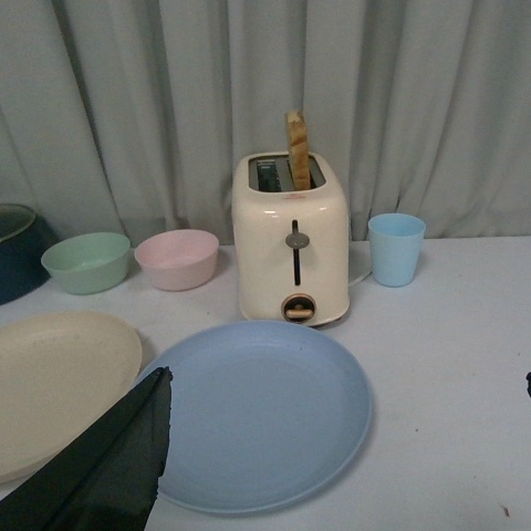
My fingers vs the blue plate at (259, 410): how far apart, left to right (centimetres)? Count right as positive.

-4.6

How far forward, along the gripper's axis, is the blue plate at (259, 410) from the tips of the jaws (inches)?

8.8

